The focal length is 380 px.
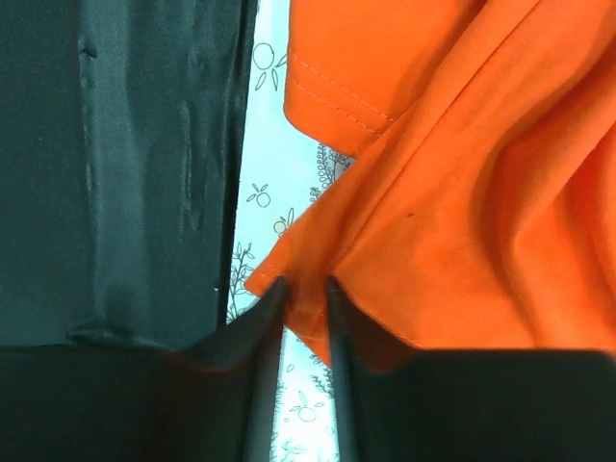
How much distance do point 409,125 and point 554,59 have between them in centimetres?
4.5

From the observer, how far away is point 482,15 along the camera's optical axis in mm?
103

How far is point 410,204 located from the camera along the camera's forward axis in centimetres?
13.5

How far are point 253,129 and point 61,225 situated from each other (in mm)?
105

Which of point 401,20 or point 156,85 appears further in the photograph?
point 156,85

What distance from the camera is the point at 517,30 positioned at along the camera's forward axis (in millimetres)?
105

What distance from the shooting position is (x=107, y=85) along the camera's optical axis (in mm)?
146

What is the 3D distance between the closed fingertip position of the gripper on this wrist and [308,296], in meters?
0.006

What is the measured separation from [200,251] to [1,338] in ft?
0.450

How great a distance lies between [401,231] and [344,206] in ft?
0.078

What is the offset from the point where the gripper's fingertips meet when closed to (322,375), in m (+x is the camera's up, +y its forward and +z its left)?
(-0.046, 0.025, -0.008)

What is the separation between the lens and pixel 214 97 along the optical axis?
0.462 feet

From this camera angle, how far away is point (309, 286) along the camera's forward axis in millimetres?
149

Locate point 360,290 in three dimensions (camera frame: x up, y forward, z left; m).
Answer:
(-0.022, 0.149, -0.021)

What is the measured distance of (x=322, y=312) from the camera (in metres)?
0.151

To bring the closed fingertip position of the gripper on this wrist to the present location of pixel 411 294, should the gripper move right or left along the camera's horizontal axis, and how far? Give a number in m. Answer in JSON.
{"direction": "right", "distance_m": 0.042}

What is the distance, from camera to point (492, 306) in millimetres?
147

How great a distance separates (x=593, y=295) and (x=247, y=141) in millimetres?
141

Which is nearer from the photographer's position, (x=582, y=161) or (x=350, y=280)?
(x=582, y=161)

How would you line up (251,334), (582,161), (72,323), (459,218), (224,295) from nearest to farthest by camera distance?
(251,334)
(582,161)
(459,218)
(224,295)
(72,323)

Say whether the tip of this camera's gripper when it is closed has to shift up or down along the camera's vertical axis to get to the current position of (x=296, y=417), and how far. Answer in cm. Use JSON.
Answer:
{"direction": "down", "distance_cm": 7.1}

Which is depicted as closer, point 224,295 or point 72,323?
point 224,295

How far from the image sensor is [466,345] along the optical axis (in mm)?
155

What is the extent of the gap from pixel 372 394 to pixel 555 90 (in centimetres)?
11.2

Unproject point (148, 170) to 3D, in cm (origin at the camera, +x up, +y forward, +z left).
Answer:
(2.7, 15.6, 6.6)

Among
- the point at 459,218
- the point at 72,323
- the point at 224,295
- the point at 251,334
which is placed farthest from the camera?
the point at 72,323

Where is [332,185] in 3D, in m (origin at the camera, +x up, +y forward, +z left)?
(0.018, 0.136, -0.009)
